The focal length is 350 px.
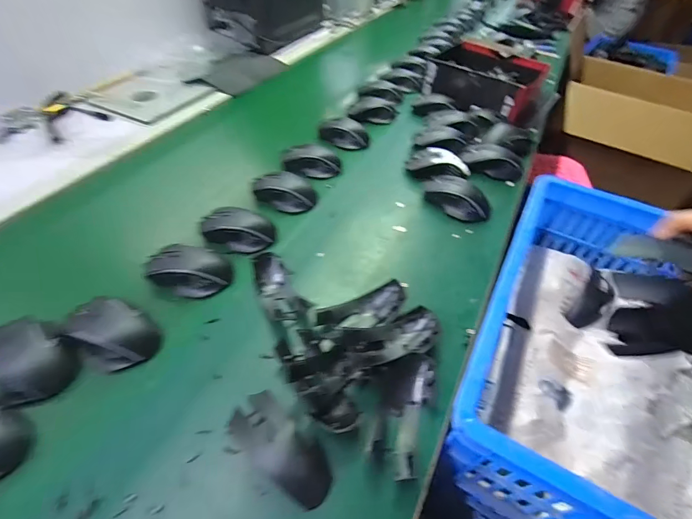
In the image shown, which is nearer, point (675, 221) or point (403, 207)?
point (675, 221)

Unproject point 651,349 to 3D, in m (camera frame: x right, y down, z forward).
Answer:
(0.229, 0.068, 0.266)

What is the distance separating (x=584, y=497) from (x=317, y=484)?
22.5 cm

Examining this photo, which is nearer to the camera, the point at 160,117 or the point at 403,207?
the point at 403,207

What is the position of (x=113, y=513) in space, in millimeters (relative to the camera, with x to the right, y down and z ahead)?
(-201, 220, 307)

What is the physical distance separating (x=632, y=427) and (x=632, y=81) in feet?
5.578

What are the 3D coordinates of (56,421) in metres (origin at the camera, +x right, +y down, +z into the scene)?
(-0.299, 0.167, 0.366)

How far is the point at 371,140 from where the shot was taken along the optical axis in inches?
29.31

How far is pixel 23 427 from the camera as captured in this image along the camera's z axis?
13.91 inches

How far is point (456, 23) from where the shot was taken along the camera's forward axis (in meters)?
1.185

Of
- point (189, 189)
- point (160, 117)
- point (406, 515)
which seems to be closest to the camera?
point (406, 515)

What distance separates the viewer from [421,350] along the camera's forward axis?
1.274 feet

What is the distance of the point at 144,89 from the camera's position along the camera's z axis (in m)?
0.840

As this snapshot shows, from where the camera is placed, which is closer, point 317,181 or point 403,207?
point 403,207

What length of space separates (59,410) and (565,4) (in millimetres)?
1983

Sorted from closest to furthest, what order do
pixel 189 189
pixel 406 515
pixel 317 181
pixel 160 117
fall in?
1. pixel 406 515
2. pixel 317 181
3. pixel 160 117
4. pixel 189 189

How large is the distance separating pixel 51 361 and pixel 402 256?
0.453 metres

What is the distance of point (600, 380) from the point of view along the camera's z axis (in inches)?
19.11

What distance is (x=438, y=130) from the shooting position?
709 mm

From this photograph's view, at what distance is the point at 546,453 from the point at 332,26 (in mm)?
1252

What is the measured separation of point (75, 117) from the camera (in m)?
0.740

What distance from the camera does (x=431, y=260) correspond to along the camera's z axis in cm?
53.4

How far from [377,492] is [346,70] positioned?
123.9 cm
